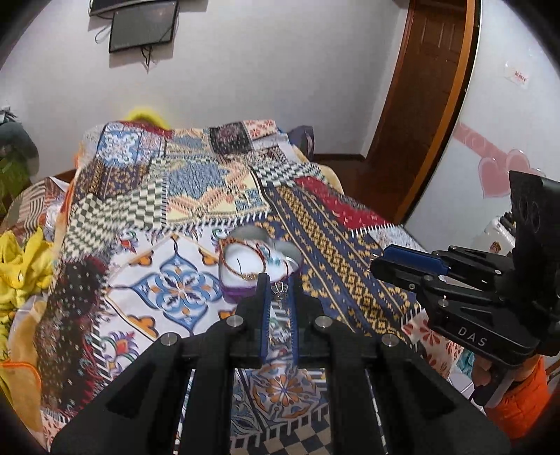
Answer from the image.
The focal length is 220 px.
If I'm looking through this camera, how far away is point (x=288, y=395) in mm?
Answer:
147
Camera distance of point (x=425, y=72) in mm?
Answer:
1174
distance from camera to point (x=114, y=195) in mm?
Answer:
372
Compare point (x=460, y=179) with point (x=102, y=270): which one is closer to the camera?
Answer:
point (x=102, y=270)
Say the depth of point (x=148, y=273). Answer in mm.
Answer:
209
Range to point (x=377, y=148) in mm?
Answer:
1927
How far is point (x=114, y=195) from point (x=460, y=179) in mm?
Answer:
1387
